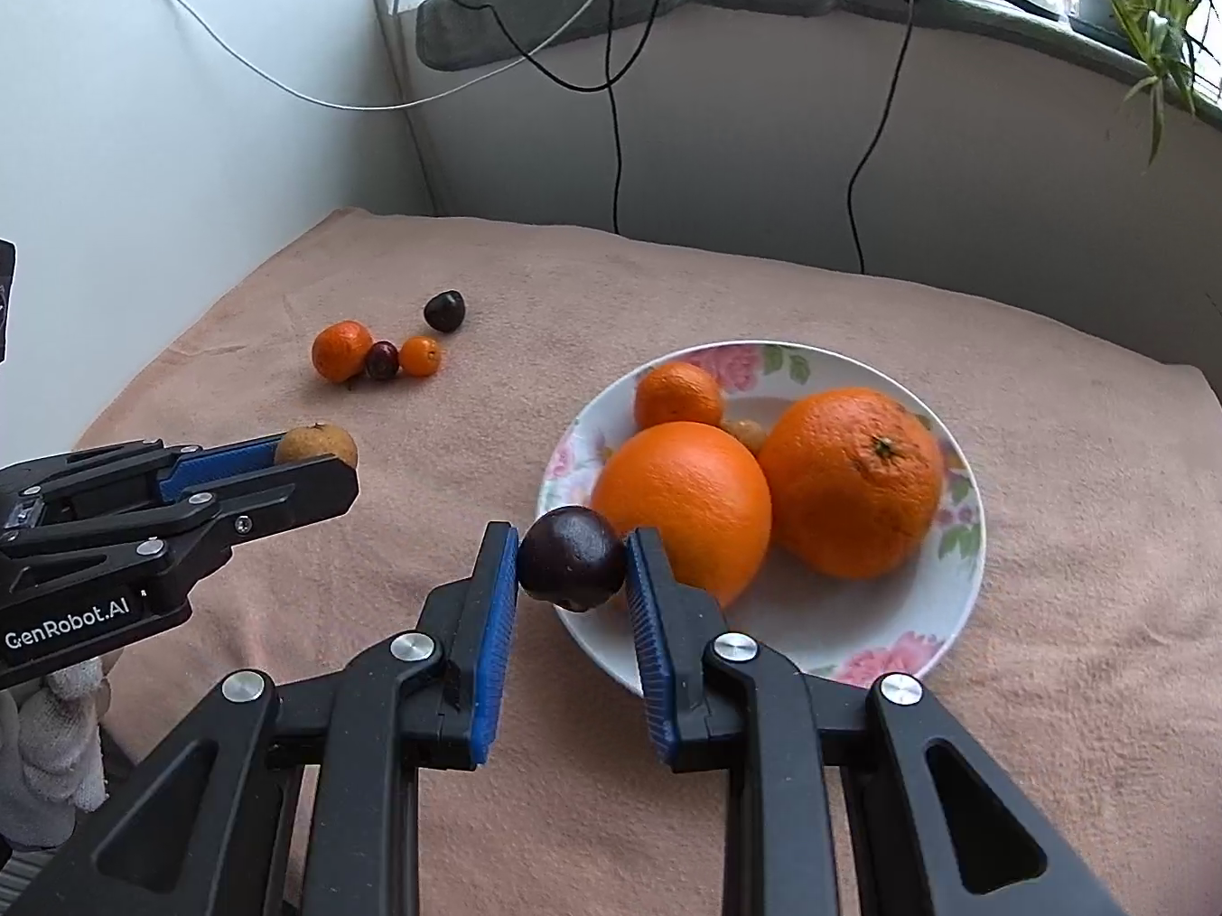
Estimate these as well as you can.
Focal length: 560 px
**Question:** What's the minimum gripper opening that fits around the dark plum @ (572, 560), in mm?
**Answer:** 24mm

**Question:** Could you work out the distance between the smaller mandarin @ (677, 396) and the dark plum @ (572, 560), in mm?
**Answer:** 120mm

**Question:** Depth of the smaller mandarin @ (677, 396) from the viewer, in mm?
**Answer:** 220mm

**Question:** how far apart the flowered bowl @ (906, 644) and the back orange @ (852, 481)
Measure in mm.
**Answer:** 62mm

